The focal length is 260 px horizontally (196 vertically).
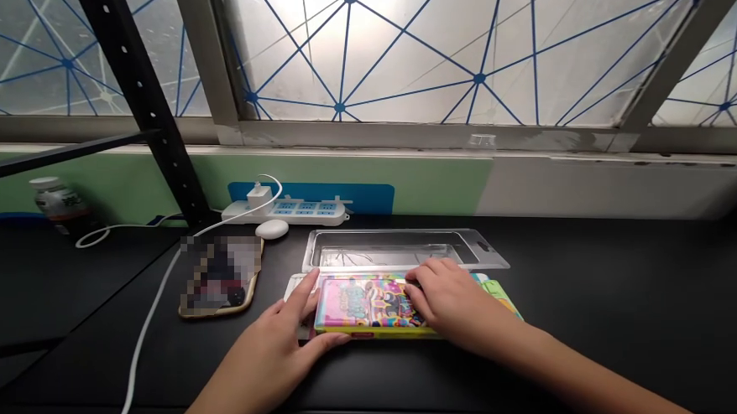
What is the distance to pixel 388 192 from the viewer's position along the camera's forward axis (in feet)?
1.845

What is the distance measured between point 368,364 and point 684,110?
908 millimetres

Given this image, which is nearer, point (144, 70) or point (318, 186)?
point (144, 70)

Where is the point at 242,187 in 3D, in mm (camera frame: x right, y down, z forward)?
(-273, -56, 557)

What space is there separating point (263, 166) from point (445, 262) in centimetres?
40.6

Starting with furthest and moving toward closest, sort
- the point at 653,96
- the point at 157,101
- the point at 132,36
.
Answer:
the point at 653,96 > the point at 157,101 > the point at 132,36

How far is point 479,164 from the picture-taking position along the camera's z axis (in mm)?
525

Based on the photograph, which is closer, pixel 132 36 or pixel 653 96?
pixel 132 36

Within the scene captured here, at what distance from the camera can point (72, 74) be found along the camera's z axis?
1.541 ft

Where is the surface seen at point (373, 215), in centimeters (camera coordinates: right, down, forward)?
(1.1, 2.3, 59.9)

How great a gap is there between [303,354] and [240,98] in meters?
0.548

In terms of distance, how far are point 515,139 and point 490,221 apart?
0.239m

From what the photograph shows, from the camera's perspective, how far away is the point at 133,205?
0.579 m

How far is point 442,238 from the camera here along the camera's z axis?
488 millimetres

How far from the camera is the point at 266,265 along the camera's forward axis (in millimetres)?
423

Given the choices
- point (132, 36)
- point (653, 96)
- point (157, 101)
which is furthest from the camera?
point (653, 96)

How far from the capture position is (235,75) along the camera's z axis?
1.493 feet

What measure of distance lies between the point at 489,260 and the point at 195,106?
27.05 inches

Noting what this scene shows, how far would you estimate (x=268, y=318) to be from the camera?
26.7 cm

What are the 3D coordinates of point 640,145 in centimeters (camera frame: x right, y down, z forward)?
(58.6, -17.8, 58.4)

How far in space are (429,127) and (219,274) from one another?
27.25 inches

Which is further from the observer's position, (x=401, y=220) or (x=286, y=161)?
(x=401, y=220)

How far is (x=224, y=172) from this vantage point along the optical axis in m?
0.514
